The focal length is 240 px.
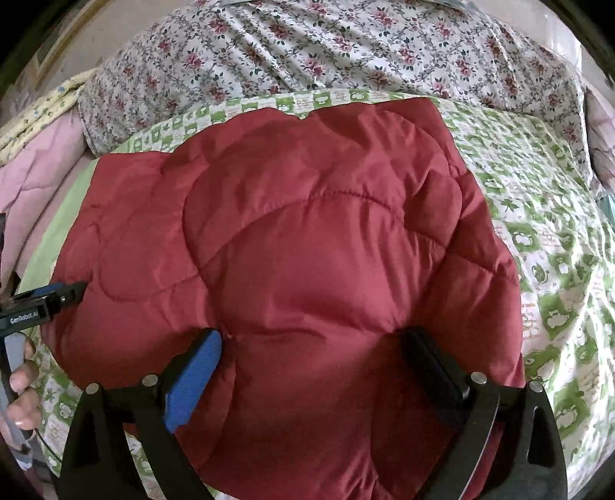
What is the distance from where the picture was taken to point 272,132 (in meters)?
0.149

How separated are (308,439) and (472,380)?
2.70 inches

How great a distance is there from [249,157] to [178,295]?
0.095 meters

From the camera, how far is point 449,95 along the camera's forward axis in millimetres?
375

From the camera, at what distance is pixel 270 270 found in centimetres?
10.9

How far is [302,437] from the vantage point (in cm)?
7.9

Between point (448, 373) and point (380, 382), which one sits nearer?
point (448, 373)

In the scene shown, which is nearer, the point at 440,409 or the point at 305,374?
the point at 440,409

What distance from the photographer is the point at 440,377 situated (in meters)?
0.070

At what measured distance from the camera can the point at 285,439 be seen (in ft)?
0.260

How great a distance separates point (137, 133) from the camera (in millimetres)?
480

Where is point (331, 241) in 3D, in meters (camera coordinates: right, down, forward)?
(0.009, -0.010, 0.110)

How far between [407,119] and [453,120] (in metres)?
0.328

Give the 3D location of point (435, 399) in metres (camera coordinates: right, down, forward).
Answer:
(0.046, 0.051, 0.069)

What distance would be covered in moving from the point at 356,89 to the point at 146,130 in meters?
0.574

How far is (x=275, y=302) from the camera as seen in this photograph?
4.13 inches

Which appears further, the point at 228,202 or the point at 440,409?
the point at 228,202

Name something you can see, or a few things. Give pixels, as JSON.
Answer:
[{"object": "floral quilt", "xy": [308, 50]}, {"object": "green-and-white patterned cover", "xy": [538, 250]}]
